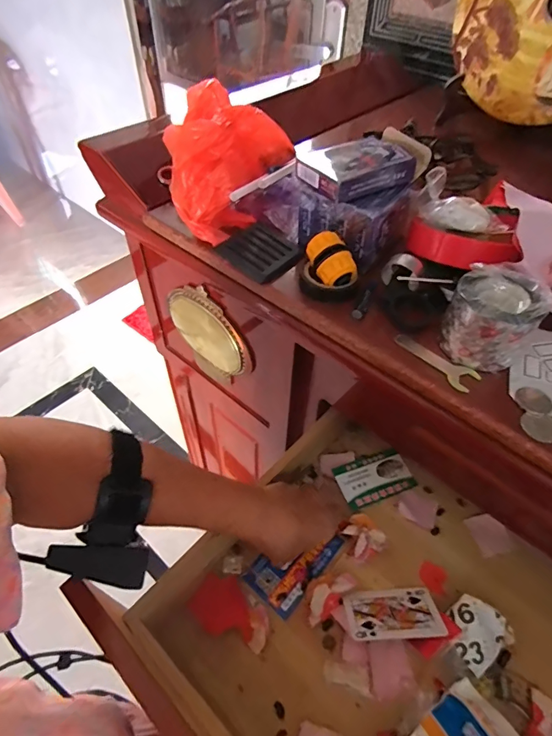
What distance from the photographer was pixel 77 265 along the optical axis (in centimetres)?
206.5

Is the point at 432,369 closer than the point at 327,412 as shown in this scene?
Yes

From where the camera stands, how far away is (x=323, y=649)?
392 millimetres

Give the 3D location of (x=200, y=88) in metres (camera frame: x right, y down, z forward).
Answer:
(-0.074, -0.273, 0.413)

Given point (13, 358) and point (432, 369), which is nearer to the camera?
point (432, 369)

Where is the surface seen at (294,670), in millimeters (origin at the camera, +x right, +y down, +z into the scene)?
(17, 275, 384)

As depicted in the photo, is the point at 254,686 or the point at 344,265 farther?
the point at 254,686

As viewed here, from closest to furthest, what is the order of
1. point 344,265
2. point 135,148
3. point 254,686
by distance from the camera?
point 344,265 < point 254,686 < point 135,148

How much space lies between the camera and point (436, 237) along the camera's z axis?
36.0cm

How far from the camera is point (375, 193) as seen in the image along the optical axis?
1.195 feet

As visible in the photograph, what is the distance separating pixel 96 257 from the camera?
6.783 feet

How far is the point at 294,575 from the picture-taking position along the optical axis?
17.15 inches

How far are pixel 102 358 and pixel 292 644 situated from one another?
1.535m

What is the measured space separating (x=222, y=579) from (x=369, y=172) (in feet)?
1.335

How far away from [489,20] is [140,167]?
48.0cm

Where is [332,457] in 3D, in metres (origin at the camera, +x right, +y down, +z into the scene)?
(0.069, 0.110, 0.517)

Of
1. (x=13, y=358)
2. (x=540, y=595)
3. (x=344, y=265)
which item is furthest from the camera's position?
(x=13, y=358)

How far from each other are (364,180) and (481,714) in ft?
1.441

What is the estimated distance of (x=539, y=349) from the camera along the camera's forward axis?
329 mm

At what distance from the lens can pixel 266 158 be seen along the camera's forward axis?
44.9cm

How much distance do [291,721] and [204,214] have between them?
45.6 cm

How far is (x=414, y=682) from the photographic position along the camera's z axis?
374 millimetres

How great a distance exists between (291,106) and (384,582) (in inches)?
34.05
